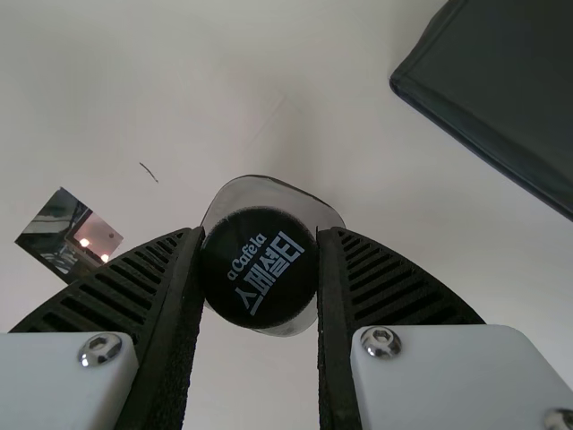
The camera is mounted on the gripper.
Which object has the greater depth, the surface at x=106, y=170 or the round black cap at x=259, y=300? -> surface at x=106, y=170
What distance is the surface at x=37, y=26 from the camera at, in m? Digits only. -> 0.302
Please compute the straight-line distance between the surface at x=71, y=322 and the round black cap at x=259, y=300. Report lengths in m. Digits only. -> 0.051
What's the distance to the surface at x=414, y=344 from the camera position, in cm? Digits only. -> 6.3
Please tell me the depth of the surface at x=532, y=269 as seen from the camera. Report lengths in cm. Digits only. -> 29.6
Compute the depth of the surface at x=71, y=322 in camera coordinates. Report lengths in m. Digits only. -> 0.074
